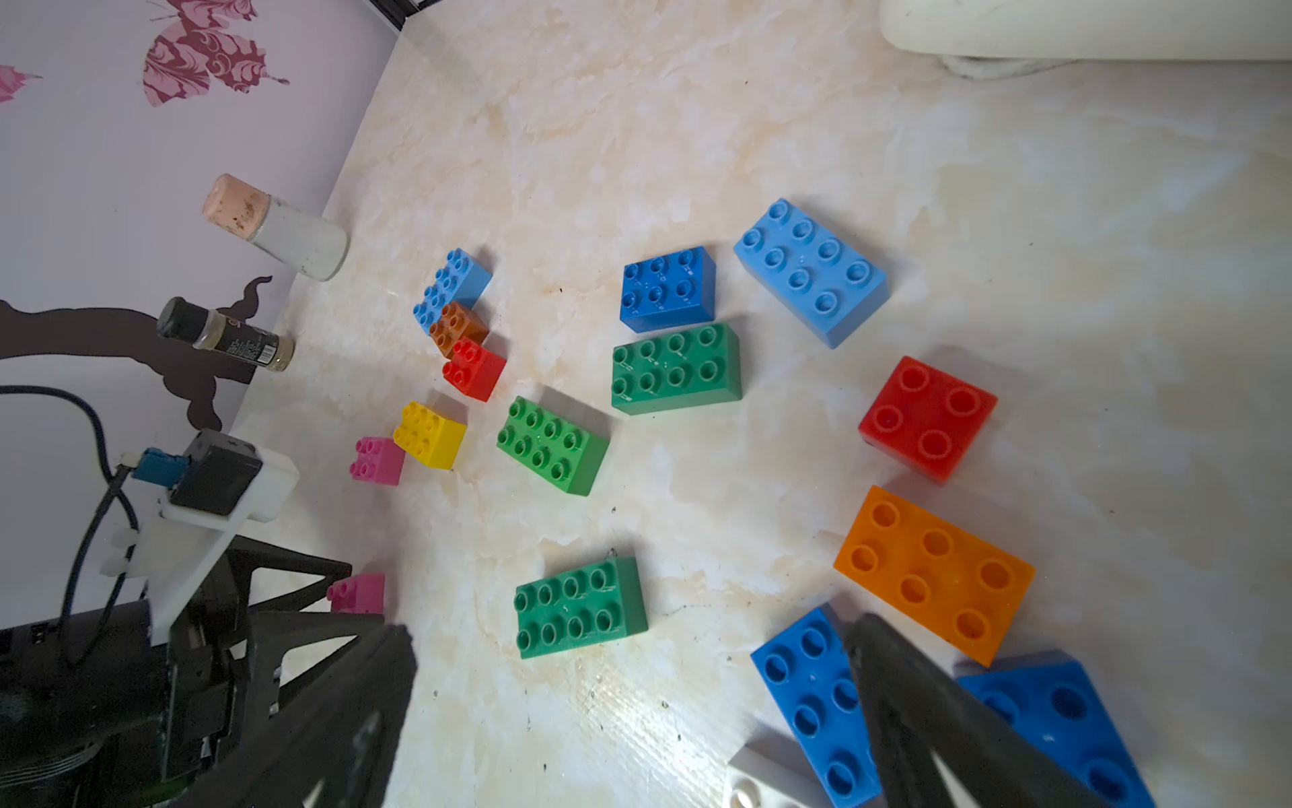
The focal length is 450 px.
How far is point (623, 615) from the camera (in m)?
0.205
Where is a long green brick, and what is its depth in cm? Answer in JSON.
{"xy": [585, 607], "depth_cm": 21.6}
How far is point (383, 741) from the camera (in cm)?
8.5
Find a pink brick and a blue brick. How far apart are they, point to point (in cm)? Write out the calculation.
Pink brick: pixel (356, 596), depth ≈ 31.4 cm
Blue brick: pixel (828, 284), depth ≈ 20.1 cm
Difference across the image ≈ 32.9 cm
Depth difference = 31.4 − 20.1 = 11.3 cm
Straight-line distance = √(difference across the image² + depth difference²) = √(32.9² + 11.3²) = 34.8 cm
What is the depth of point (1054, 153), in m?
0.186
